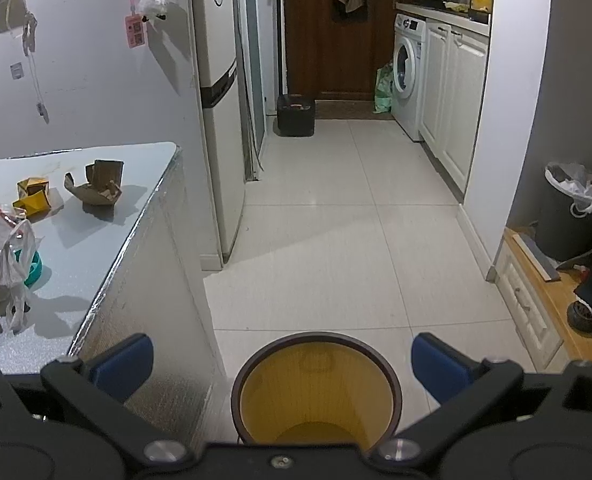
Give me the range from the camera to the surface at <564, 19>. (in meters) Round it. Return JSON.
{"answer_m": 0.85}

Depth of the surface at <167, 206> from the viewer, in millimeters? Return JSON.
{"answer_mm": 588}

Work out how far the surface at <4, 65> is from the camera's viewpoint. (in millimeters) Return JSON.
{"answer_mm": 1027}

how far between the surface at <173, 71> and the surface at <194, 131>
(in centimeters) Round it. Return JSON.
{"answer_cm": 21}

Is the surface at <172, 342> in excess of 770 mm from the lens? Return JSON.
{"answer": false}

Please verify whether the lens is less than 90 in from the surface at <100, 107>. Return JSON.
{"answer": true}

